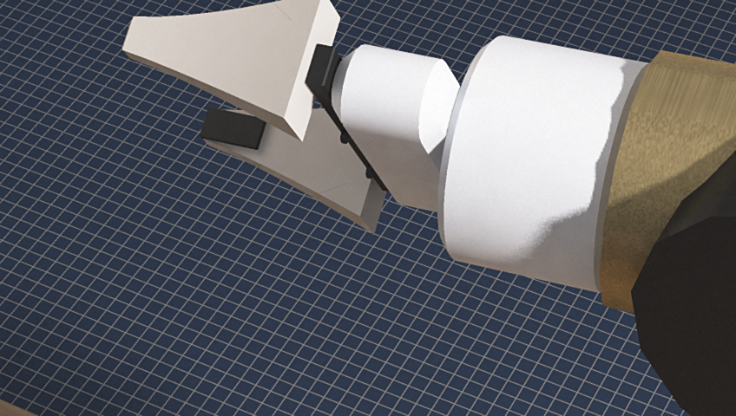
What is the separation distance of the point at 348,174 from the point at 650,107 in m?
0.13

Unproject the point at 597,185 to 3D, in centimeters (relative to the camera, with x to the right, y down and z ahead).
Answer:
(6.5, -0.6, 59.2)

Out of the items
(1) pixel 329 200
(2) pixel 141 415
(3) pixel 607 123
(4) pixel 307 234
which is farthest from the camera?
(4) pixel 307 234

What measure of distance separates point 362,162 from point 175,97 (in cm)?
146.3

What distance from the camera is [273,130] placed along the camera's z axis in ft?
2.28

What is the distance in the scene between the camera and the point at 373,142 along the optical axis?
617 mm

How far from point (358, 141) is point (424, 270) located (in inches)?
52.88

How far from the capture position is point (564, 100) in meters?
0.60

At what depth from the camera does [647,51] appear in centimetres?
217.1

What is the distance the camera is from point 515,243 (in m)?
0.61

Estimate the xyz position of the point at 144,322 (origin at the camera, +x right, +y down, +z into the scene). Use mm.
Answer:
(-204, 105, 1920)

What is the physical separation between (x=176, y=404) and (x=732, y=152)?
1.31 m

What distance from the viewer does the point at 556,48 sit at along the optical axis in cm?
62.3

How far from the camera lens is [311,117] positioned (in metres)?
0.69

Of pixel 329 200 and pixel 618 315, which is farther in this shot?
pixel 618 315

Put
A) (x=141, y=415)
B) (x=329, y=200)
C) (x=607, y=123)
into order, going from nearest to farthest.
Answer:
1. (x=607, y=123)
2. (x=329, y=200)
3. (x=141, y=415)

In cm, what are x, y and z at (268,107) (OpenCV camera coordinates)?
(-2.8, -2.8, 59.6)

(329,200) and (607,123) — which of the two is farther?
(329,200)

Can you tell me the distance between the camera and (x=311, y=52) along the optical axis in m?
0.60

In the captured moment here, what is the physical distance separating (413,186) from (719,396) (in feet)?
0.39

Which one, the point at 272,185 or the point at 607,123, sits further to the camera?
the point at 272,185

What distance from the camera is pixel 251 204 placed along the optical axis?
6.642 feet

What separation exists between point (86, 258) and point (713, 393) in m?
1.43
